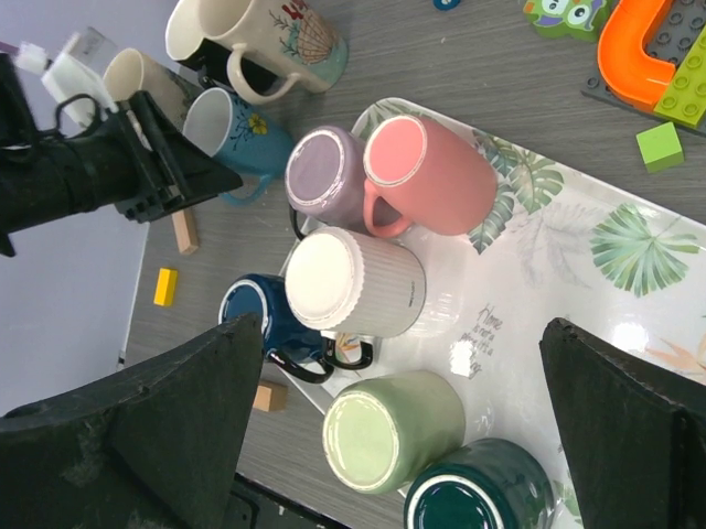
Question: I need to line up with the tray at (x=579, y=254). How far sideways in centimetres? Number only. Use signs: + is right.
Answer: +13.7

Question: Which way is the handle at (x=394, y=228), left or right of the gripper jaws?
Answer: left

Question: how far ahead along the gripper direction is the white mug at (x=270, y=32)
(in centimetres) Number only.
Answer: 38.8

Question: From the jaws, how far left or right is the blue mug at (x=228, y=127) in centimetres? Number only. Count right as positive.
Answer: -17.6

Question: In the direction the fingers point, how far is the handle at (x=394, y=228) ahead of the jaws in centimetres? Number only.
Answer: 23.1

Question: Test item: indicate whether the white mug at (x=270, y=32) is located left or right of the gripper.
Answer: left

Question: How far must you still advance to be level with the blue mug at (x=228, y=127) in centimetres? Number only.
Answer: 33.2

Question: Along the direction of approach, how far does the tray lie ahead of the tips in centimetres? Number only.
Answer: 16.8

